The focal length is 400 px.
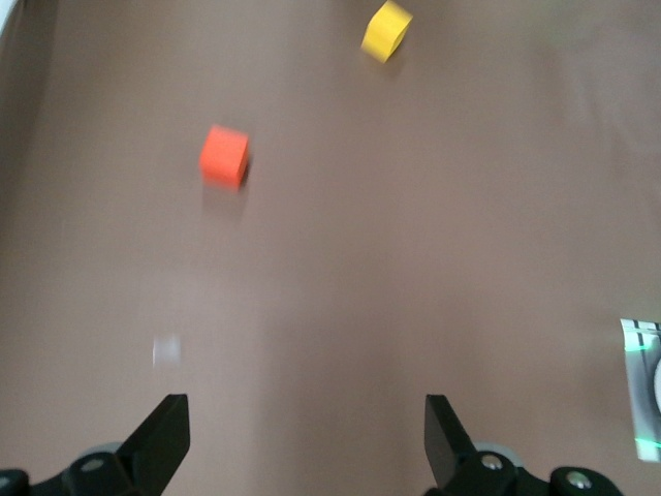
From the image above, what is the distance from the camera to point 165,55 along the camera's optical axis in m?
0.584

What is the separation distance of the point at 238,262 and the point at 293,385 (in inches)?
6.65

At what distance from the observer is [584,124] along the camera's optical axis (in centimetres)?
69.6

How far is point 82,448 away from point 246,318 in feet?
0.717

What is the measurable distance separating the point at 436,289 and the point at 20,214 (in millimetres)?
538

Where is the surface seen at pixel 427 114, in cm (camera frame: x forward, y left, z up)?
(64.0, -15.0, 22.2)

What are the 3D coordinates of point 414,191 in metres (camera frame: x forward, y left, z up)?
(0.594, -0.120, 0.090)

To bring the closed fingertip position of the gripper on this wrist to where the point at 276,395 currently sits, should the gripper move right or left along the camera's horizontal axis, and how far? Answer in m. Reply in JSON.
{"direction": "left", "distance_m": 0.058}

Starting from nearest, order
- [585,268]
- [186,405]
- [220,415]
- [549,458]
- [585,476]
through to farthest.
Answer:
[585,476] < [186,405] < [220,415] < [549,458] < [585,268]

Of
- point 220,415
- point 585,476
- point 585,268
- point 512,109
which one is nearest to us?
point 585,476

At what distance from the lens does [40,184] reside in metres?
0.498

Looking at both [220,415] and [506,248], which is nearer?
[220,415]

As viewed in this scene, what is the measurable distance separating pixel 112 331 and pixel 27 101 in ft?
1.086

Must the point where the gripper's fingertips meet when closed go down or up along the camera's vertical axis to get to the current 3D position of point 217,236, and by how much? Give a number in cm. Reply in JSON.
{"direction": "up", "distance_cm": 8.4}

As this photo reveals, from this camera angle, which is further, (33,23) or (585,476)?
(33,23)

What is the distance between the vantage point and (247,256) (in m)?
0.520

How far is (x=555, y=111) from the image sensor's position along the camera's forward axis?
2.273 ft

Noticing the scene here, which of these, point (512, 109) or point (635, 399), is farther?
point (512, 109)

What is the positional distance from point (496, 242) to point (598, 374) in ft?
0.763

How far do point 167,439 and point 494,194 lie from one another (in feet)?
1.949

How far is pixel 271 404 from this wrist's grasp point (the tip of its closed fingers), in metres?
0.337

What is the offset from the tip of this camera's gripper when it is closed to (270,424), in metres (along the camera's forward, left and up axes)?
(0.302, 0.064, -0.138)

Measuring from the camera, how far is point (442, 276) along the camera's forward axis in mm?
562

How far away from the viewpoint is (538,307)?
0.575 m

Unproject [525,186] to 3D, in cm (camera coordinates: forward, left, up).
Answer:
(63.4, -30.5, 10.5)

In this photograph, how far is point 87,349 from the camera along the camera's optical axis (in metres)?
0.454

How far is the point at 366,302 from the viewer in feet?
1.741
